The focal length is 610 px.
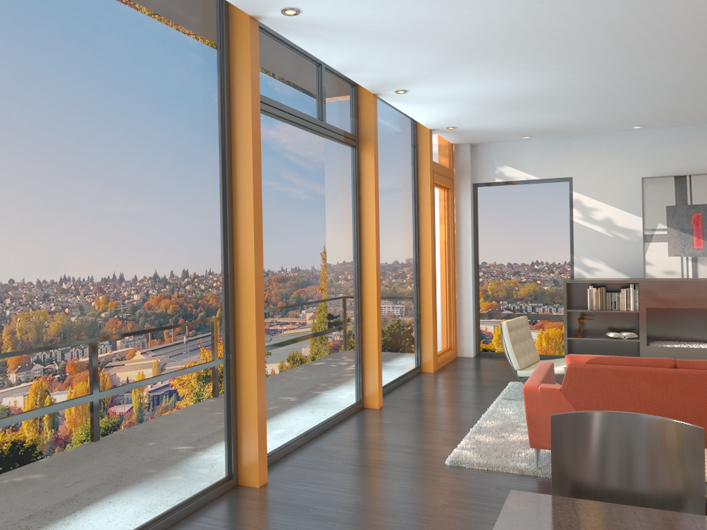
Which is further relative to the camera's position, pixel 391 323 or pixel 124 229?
pixel 391 323

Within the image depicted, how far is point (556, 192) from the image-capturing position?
8719 millimetres

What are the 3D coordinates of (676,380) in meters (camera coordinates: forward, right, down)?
(3.76, 1.98, 0.74)

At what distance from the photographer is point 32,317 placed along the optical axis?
9.03 ft

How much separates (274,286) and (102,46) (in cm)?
212

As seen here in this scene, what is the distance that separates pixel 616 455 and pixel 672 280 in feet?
20.0

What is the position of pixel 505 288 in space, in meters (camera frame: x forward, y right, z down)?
(9.02, 2.24, 0.43)

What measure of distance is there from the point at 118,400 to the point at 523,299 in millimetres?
6807

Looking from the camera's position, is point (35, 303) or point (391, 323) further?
point (391, 323)

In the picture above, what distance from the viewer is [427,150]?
7897 mm

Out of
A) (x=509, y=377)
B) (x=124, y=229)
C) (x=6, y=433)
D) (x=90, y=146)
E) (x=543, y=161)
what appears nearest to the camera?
(x=6, y=433)

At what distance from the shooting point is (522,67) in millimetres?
5316

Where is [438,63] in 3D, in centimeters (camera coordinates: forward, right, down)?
(516, 71, -166)

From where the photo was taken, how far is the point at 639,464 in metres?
2.13

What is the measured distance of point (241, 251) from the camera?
13.5 feet

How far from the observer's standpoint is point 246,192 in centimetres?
409

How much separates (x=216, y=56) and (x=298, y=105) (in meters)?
1.13

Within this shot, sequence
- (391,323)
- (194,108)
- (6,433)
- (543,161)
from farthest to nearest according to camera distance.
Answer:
(543,161) > (391,323) > (194,108) > (6,433)

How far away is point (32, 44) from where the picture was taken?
277 centimetres

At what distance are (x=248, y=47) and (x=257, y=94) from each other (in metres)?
0.31

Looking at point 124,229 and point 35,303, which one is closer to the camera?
point 35,303

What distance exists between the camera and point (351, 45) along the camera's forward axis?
4691mm

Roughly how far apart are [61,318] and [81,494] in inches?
34.5
